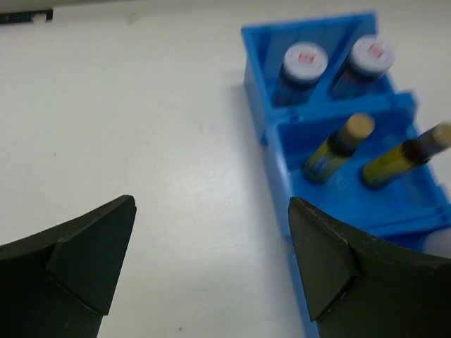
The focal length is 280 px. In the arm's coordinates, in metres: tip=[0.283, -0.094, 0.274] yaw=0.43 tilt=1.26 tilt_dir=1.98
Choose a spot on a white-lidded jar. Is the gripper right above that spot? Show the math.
White-lidded jar: at (304, 65)
Going straight down, the gripper lands at: (208, 251)
Gap right in the image ≈ 0.132 m
Gap up in the image ≈ 0.244 m
Image right, in the arm's axes = (cos(yaw), sin(yaw)) = (cos(0.43), sin(0.43)) = (0.909, 0.417)
Image up, in the arm's axes = (-sin(yaw), cos(yaw)) = (-0.417, 0.909)
Move = gap right × image right + gap up × image up = 0.132 × (0.909, 0.417) + 0.244 × (-0.417, 0.909) = (0.018, 0.277) m
Target = tip + move = (0.283, -0.094) + (0.018, 0.277) = (0.301, 0.183) m
Distance to move = √(0.018² + 0.277²) = 0.278 m
Lined up (within 0.02 m)? 0.278 ≥ 0.02, so no
